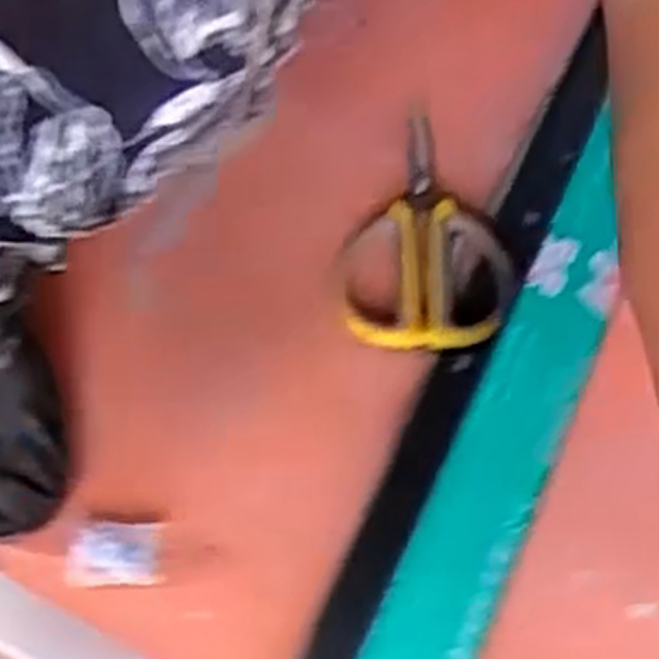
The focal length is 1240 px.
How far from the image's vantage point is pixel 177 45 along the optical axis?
0.21 m

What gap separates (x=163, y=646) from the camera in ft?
1.82

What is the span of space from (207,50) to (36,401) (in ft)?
1.25

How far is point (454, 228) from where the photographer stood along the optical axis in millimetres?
665

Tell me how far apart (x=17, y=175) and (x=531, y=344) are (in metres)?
0.39

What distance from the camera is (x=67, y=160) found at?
0.715 feet

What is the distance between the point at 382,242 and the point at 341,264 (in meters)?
0.03

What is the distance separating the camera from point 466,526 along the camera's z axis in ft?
1.78

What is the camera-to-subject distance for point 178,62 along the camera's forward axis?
0.21 m

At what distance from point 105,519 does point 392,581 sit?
5.67 inches

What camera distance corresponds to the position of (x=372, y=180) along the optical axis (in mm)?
681

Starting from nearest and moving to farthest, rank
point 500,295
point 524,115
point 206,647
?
point 206,647
point 500,295
point 524,115

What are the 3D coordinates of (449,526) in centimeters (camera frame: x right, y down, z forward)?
(5.2, 8.5, 54.1)

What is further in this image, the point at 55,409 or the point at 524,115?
the point at 524,115

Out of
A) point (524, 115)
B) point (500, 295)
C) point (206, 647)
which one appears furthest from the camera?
point (524, 115)

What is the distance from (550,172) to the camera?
2.321 ft

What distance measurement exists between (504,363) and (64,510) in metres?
0.22

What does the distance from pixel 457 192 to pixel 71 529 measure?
27.6cm

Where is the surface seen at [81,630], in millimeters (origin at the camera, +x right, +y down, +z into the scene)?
(-115, 139, 561)

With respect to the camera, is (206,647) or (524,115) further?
(524,115)

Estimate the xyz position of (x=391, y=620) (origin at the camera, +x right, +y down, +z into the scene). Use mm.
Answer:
(26, 122, 519)

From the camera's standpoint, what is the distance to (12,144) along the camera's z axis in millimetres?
211
